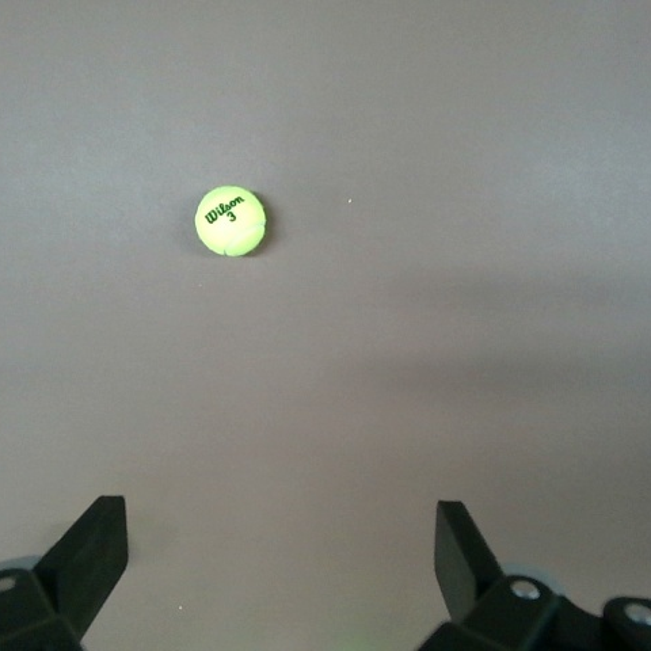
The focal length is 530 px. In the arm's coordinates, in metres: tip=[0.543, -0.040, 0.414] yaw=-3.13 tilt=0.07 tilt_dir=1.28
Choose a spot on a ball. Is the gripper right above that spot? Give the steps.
Ball: pixel (231, 216)
Where the gripper would land: (313, 329)
Gap right in the image ≈ -0.074 m
Gap up in the image ≈ 0.120 m
Image right, in the arm's axes = (cos(yaw), sin(yaw)) = (cos(-3.13), sin(-3.13)) = (-1.000, -0.012)
Image up, in the arm's axes = (-sin(yaw), cos(yaw)) = (0.012, -1.000)
Move = gap right × image right + gap up × image up = -0.074 × (-1.000, -0.012) + 0.120 × (0.012, -1.000) = (0.075, -0.119) m
Goal = tip + move = (0.543, -0.040) + (0.075, -0.119) = (0.618, -0.159) m
Length of the move = √(0.075² + (-0.119)²) = 0.141 m
Lined up (within 0.02 m)? 0.141 ≥ 0.02, so no
